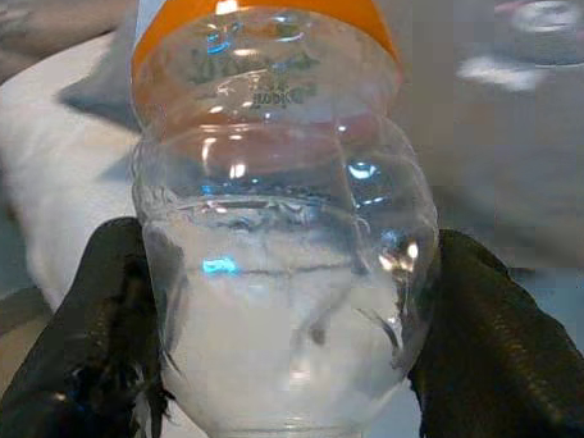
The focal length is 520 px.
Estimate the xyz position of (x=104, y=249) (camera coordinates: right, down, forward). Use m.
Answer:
(-0.029, 0.005, 0.078)

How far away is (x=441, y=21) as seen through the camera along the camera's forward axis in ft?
0.823

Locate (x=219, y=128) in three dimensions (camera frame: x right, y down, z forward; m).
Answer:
(-0.011, -0.014, 0.078)

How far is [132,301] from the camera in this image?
7.2 centimetres

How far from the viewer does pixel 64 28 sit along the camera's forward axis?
77.7cm

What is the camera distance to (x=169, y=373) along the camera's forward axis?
0.250 feet

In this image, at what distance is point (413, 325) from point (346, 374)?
0.013m

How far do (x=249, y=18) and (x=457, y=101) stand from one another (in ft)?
0.552

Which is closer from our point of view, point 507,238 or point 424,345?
point 424,345

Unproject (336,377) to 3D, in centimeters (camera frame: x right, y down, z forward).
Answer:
(0.6, 2.3, 7.6)

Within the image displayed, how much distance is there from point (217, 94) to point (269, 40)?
12mm

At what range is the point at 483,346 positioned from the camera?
7.0 cm

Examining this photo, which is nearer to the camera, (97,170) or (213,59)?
(213,59)

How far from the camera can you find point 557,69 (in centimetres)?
22.7

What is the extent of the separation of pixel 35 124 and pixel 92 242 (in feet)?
1.998

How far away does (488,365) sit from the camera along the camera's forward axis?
6.9 centimetres

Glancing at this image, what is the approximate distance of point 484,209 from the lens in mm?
210

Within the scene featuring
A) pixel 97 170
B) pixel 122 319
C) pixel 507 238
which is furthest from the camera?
pixel 97 170

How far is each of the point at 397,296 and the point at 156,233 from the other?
0.121 ft

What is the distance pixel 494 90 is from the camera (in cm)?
22.4

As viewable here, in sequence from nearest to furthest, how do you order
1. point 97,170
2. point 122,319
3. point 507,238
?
point 122,319, point 507,238, point 97,170

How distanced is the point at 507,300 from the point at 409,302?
0.045 feet

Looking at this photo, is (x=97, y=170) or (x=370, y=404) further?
(x=97, y=170)
